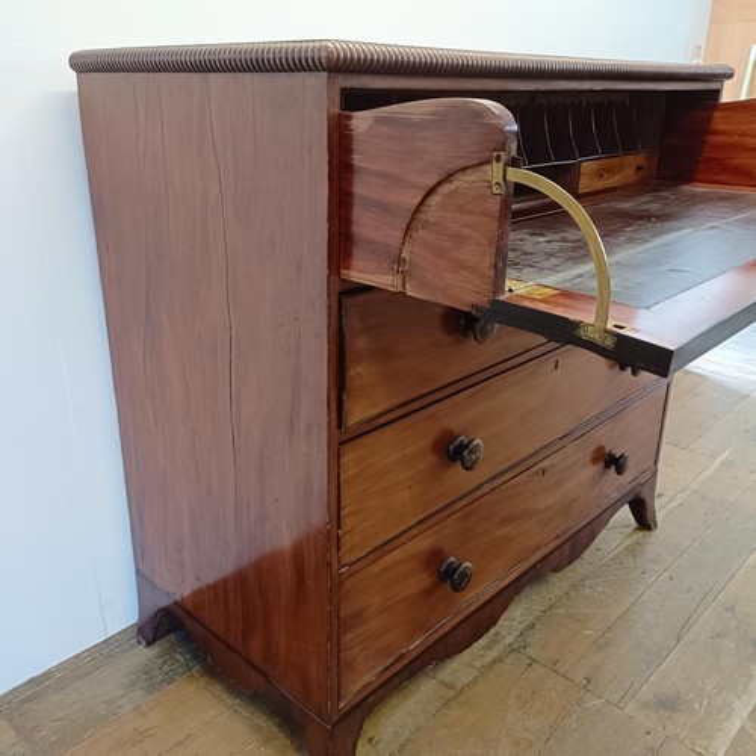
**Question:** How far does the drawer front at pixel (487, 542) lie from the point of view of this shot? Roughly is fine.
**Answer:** 193 centimeters from the camera.

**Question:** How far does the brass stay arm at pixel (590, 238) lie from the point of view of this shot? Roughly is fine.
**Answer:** 130 centimeters from the camera.

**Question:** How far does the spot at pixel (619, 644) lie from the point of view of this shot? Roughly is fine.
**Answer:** 218 centimeters from the camera.

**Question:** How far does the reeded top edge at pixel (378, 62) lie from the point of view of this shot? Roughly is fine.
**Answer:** 139 centimeters from the camera.

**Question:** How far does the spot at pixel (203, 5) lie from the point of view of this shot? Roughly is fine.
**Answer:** 192 centimeters from the camera.

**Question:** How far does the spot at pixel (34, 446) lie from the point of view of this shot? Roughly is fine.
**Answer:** 192 centimeters from the camera.

